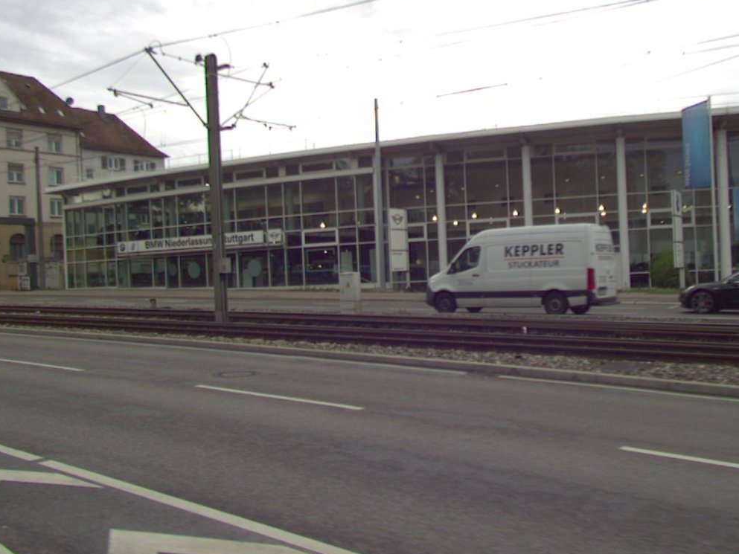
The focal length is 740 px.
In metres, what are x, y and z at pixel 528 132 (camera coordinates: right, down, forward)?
(8.74, -7.68, 40.06)

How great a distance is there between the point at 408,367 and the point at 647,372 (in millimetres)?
3642

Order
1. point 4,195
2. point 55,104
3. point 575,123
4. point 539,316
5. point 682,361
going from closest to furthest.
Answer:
point 682,361 → point 539,316 → point 575,123 → point 4,195 → point 55,104

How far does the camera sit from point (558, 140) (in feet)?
138

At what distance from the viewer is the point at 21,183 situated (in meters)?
75.5

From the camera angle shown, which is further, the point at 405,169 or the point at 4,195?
the point at 4,195

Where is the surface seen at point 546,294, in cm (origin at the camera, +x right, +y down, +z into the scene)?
(502, 47, 2068)

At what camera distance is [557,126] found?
39.4m

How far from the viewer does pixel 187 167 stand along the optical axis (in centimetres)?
5051

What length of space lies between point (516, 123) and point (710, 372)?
1344 inches

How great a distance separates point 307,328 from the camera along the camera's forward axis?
18.0 meters

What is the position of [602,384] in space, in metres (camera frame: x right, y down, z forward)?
(3.10, 1.39, 9.72)

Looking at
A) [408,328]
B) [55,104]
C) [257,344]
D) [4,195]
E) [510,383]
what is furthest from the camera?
[55,104]

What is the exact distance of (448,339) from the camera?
591 inches

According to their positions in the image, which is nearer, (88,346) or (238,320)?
(88,346)

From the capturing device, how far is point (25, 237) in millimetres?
61472

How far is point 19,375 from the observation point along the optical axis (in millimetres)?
11670

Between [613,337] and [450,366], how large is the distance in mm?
4837

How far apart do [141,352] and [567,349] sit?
330 inches

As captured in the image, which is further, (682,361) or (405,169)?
(405,169)

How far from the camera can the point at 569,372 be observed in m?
10.2

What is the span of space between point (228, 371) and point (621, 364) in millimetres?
6085

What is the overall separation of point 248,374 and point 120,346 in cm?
579
